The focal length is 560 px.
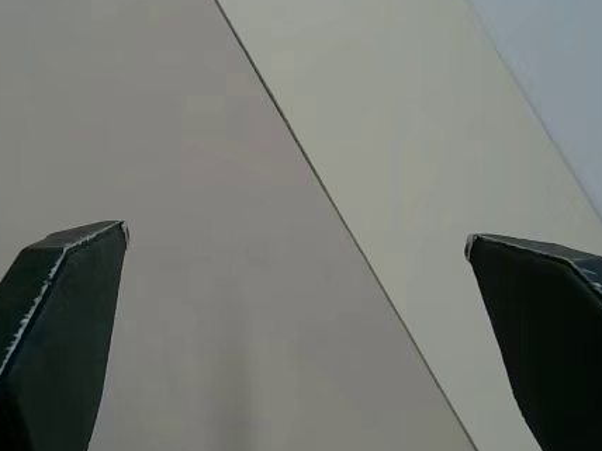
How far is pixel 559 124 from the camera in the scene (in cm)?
57.7

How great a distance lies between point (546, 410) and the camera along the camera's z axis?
80 mm

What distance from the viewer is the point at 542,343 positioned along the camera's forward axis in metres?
0.080

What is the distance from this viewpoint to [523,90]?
0.582m

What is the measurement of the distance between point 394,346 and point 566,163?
396 millimetres

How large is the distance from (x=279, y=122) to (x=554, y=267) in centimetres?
24.4

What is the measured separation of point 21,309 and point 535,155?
576mm

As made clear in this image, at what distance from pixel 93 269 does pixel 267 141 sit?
0.722 ft

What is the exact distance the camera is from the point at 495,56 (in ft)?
1.928

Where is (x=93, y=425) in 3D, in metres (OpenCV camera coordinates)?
(-0.030, 0.029, 0.079)

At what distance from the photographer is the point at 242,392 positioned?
206 mm

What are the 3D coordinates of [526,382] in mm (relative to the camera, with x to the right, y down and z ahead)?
(33, 23, 85)

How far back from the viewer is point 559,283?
0.076m

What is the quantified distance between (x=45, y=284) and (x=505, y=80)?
1.968 feet

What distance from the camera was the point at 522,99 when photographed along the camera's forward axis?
23.17 inches

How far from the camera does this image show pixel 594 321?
2.73 inches

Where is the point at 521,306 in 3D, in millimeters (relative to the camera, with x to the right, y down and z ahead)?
(33, 12, 86)
